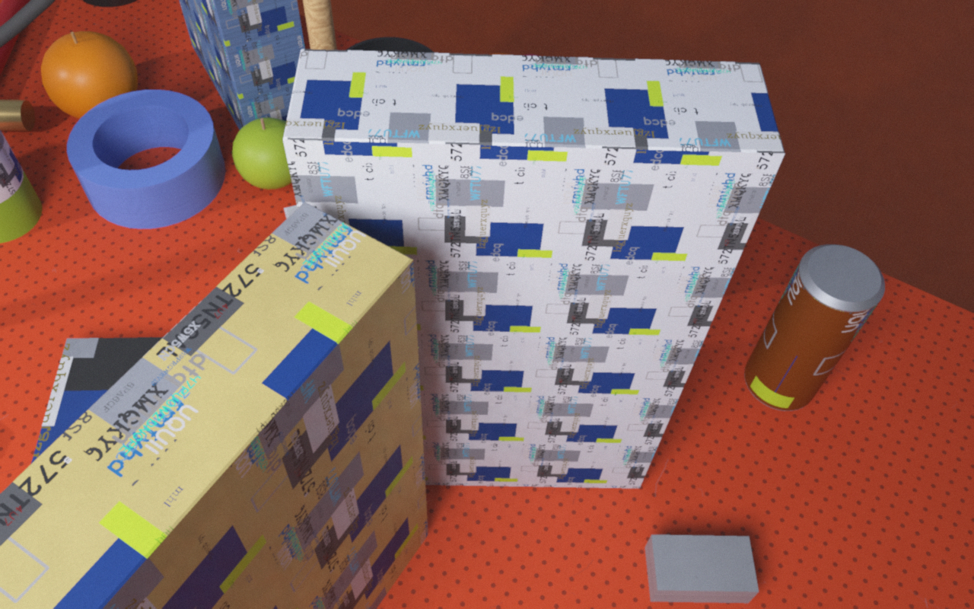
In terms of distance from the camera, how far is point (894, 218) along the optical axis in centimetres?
191.5

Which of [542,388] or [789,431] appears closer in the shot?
[542,388]

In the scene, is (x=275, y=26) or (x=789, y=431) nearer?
(x=789, y=431)

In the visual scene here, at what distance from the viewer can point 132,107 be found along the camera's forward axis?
2.389ft

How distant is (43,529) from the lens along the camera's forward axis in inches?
10.49

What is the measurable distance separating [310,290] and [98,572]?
11.8 centimetres

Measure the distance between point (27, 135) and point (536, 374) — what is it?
1.844ft

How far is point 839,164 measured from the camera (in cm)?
200.7

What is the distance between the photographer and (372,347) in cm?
34.0

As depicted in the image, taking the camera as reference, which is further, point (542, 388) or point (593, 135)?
point (542, 388)

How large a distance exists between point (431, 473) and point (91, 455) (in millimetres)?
315

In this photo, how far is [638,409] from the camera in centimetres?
50.3

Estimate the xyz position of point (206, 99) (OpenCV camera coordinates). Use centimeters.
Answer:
(-26.1, -19.1, 80.7)

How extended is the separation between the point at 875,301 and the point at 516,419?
232 mm

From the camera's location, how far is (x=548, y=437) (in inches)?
20.97

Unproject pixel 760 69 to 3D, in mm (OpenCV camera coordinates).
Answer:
(115, -99, 365)

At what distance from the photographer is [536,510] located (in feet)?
1.914
